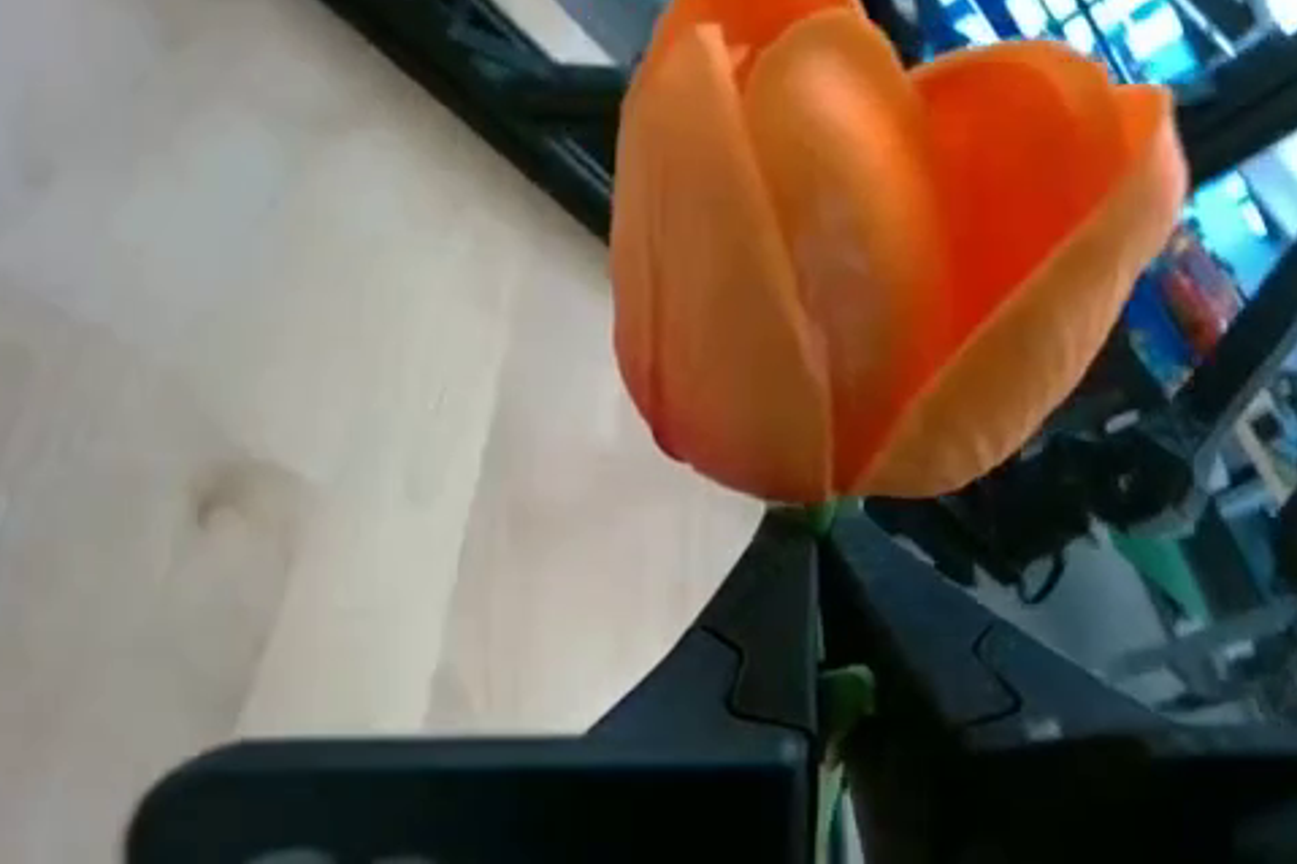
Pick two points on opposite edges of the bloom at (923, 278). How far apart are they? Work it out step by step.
Physical size: about 5.5 cm
Edges: (618, 154), (1097, 349)
Apparent size = sqrt((1097 - 618)^2 + (349 - 154)^2) = 517 px
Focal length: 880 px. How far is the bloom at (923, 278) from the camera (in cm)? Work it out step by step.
Depth = focal length * physical size / apparent size = 880 * 5.5 / 517 = 9.4 cm
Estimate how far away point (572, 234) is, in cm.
41.2
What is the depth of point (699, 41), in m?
0.088
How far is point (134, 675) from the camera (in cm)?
18.4
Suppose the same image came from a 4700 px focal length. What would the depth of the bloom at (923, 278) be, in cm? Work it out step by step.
Depth = focal length * physical size / apparent size = 4700 * 5.5 / 517 = 50.0 cm
